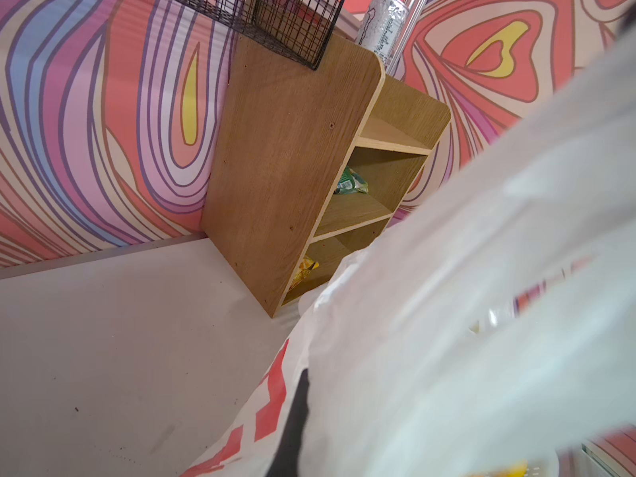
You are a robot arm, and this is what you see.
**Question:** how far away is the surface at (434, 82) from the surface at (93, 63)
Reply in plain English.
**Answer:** Straight-line distance, the surface at (93, 63) to the surface at (434, 82): 65.4 centimetres.

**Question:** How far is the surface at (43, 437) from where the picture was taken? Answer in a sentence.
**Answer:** The surface at (43, 437) appears at a camera distance of 26.3 centimetres.

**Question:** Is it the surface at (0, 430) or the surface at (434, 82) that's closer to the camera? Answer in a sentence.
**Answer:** Depth-wise, of the surface at (0, 430) and the surface at (434, 82), the nearer is the surface at (0, 430).

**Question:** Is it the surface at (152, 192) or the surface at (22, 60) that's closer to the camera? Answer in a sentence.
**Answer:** Of the surface at (152, 192) and the surface at (22, 60), the shallower in depth is the surface at (22, 60).

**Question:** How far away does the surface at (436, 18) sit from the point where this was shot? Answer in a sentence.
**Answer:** The surface at (436, 18) sits 61.2 centimetres from the camera.

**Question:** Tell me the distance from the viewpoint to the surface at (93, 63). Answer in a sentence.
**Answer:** The distance between the lens and the surface at (93, 63) is 32.9 centimetres.

